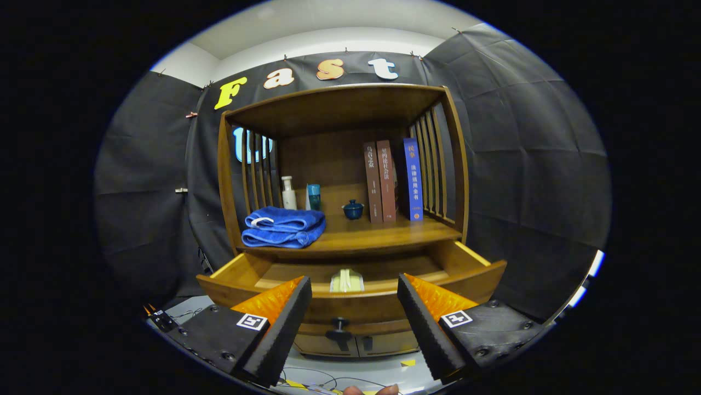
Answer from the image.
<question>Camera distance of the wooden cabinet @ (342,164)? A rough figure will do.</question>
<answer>Around 26 inches.</answer>
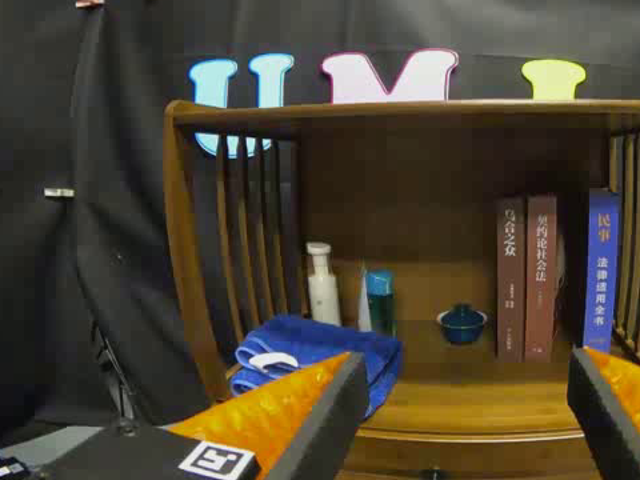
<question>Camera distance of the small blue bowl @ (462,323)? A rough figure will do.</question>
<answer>Around 24 inches.</answer>
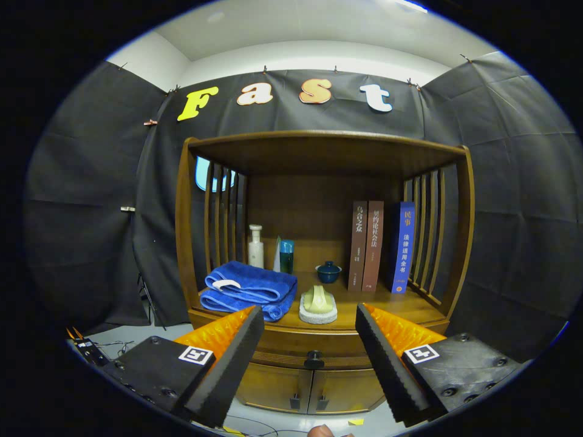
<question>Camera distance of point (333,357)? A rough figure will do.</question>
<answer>Around 12 inches.</answer>
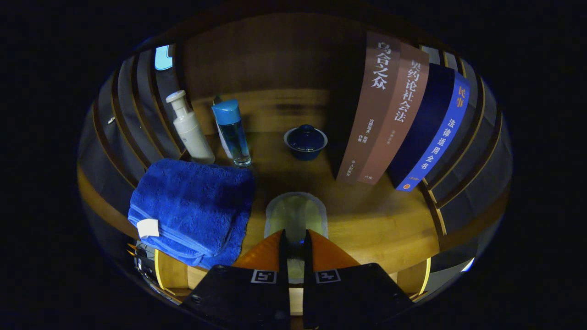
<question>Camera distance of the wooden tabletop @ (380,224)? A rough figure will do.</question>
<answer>Around 7 inches.</answer>
